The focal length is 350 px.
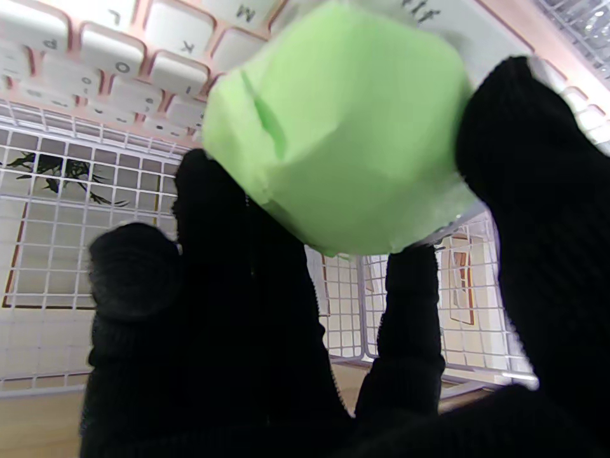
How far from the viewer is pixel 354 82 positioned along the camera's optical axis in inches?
3.04

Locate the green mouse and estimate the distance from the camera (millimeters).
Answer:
(338,128), 80 millimeters

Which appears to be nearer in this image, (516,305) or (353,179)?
(516,305)

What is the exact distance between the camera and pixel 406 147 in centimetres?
8.4

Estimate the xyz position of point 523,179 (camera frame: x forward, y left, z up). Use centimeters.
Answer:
(6.3, -4.1, 0.9)

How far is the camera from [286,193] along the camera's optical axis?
0.301 ft

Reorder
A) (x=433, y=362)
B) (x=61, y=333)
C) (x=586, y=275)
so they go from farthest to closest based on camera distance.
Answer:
(x=61, y=333), (x=433, y=362), (x=586, y=275)

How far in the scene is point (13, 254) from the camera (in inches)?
12.74

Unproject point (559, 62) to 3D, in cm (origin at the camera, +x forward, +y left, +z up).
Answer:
(11.9, -9.0, 5.9)

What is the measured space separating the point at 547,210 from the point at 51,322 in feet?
1.27

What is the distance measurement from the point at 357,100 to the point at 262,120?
0.02m

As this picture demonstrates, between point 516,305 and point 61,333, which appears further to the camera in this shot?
point 61,333

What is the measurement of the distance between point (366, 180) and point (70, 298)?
0.35 metres

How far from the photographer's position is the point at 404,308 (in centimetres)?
13.0

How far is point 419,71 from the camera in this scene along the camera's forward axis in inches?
3.09

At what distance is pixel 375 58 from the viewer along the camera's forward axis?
3.01 inches

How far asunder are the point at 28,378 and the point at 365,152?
35.9cm

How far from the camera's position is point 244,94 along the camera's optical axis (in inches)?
3.43
